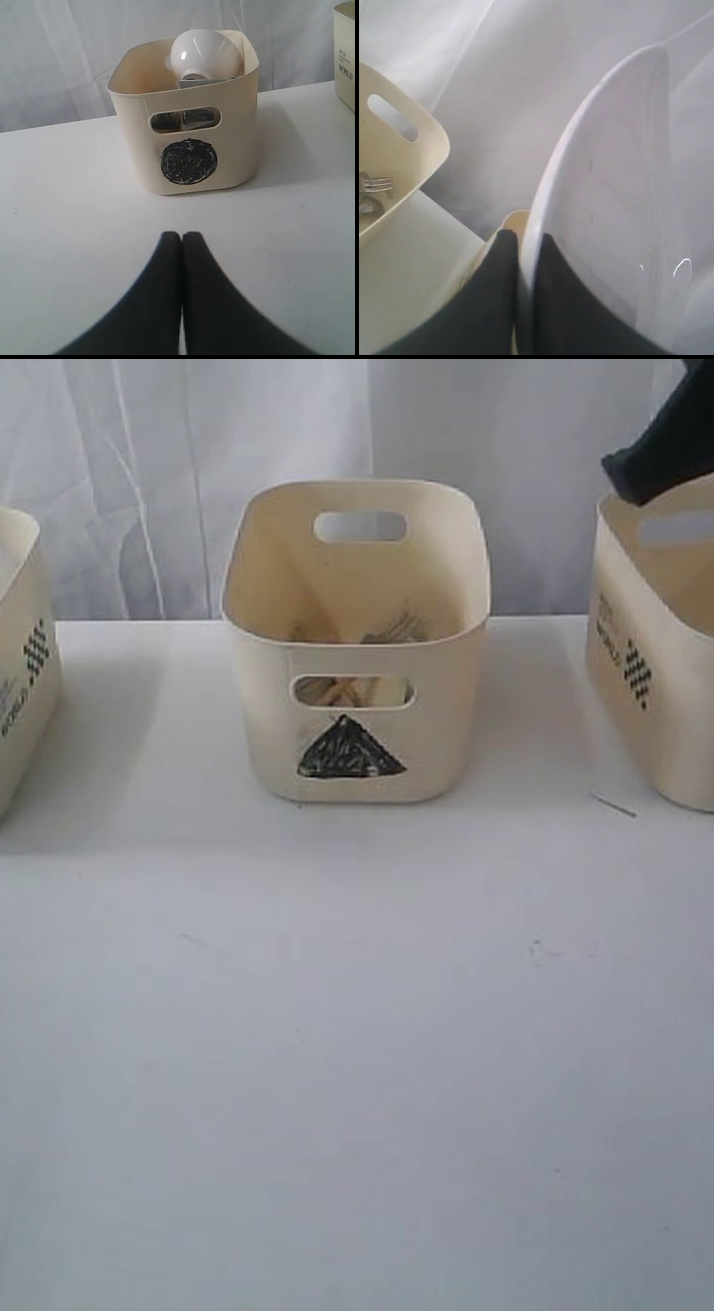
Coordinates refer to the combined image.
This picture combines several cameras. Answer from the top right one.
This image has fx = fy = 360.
From where the picture was taken, the fork @ column 367, row 181 is about 50.9 centimeters away.
In camera coordinates, the spot at pixel column 399, row 37 has a depth of 55.0 centimeters.
Of the spot at pixel column 535, row 24 and the spot at pixel column 454, row 108, the one sitting further away is the spot at pixel column 454, row 108.
The distance between the lens and the spot at pixel column 371, row 44 is 56.7 centimeters.
The photo places the spot at pixel column 367, row 323 at a depth of 40.9 centimeters.
Between the spot at pixel column 653, row 42 and the spot at pixel column 542, row 267, the one more in the foreground is the spot at pixel column 542, row 267.
